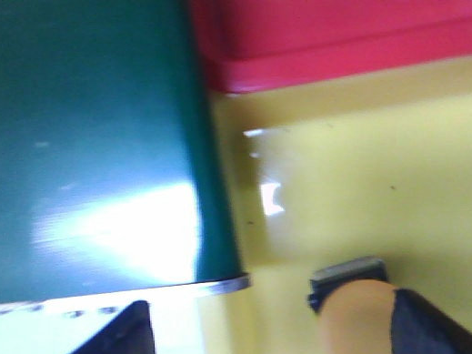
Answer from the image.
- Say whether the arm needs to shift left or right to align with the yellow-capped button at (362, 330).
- Right
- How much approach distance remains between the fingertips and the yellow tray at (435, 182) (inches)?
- 4.9 inches
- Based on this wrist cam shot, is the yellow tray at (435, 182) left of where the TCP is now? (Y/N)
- N
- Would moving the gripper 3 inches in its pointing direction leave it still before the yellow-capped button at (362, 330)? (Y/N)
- N
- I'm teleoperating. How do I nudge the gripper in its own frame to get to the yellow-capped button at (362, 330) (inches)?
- 1.2 inches right / 1.0 inches down / 1.4 inches forward
